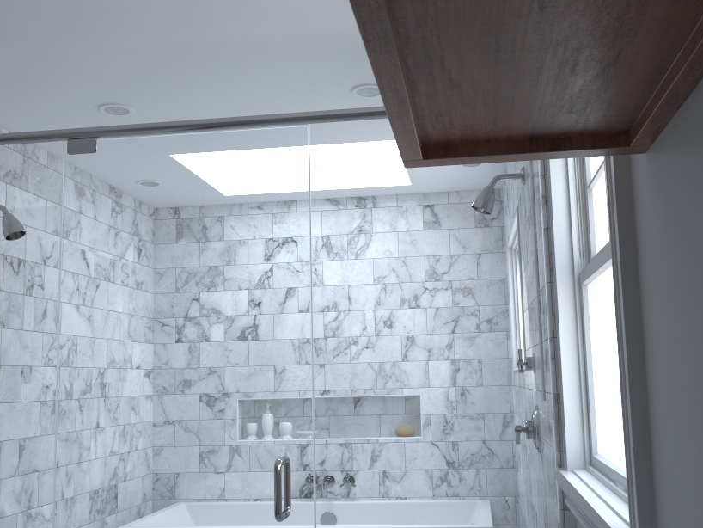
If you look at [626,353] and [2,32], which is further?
[2,32]

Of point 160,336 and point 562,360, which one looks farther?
point 160,336

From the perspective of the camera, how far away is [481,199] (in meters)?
6.13

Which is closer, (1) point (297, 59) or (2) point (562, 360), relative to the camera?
(2) point (562, 360)

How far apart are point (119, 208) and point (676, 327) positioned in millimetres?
6776

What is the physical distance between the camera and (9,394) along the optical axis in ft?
17.9

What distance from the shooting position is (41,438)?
544 centimetres

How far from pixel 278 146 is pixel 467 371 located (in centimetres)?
262

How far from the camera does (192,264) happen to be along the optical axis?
724 cm

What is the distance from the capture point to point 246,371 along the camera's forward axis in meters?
6.57

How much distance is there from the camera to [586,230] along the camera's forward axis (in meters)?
2.12

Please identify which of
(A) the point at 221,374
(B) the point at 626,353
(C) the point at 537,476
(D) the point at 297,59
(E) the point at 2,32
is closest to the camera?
(B) the point at 626,353

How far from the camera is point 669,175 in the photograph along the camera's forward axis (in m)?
0.99

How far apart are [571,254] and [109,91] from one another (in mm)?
1944

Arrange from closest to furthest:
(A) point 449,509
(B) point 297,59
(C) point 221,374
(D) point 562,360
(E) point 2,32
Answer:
(D) point 562,360
(E) point 2,32
(B) point 297,59
(A) point 449,509
(C) point 221,374

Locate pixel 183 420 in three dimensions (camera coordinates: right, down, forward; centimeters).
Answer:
(-140, 131, 639)

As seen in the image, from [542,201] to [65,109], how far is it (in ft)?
6.80

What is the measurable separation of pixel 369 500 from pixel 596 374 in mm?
3130

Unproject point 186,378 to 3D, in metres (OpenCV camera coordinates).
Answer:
(-1.41, 0.99, 6.59)

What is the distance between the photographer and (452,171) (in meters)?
7.39

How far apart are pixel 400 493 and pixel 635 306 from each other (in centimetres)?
514

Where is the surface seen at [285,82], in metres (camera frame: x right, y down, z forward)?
(-0.26, -0.71, 3.00)

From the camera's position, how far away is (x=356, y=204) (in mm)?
7551
